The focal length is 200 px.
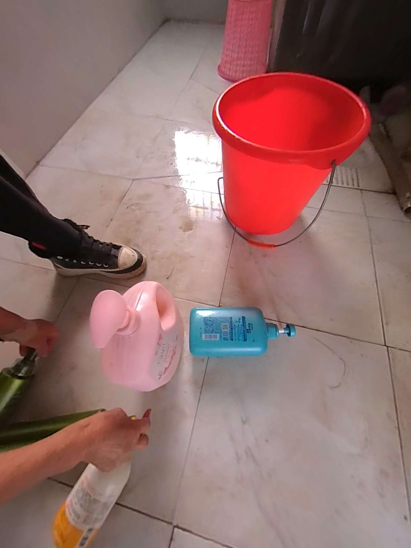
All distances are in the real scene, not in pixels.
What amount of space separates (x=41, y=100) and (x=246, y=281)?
0.950 m

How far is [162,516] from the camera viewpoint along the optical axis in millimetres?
352

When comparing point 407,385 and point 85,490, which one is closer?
point 85,490

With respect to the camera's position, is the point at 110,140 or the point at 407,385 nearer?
the point at 407,385

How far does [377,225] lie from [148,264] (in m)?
0.707

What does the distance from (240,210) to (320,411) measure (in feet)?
1.649

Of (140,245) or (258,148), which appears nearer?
(258,148)

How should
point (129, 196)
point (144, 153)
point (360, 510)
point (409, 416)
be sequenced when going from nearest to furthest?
point (360, 510) → point (409, 416) → point (129, 196) → point (144, 153)

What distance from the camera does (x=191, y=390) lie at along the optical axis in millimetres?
436

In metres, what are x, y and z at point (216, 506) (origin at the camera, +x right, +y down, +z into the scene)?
(0.020, 0.416, 0.356)

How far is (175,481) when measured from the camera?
370 millimetres

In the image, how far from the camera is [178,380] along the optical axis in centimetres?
44.4

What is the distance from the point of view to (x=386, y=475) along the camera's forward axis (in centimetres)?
37.1

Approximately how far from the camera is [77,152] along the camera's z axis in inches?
32.49

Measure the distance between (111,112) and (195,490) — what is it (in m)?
1.383

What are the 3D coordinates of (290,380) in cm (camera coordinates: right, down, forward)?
(18.8, 23.5, 44.1)

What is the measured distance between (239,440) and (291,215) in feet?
1.689

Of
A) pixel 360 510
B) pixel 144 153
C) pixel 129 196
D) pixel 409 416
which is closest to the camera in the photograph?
pixel 360 510

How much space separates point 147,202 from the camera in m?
0.684

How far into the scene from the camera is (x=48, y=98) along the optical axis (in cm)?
70.2

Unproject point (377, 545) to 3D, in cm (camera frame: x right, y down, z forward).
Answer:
(28.8, 45.3, 33.2)

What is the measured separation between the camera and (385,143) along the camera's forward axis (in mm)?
800
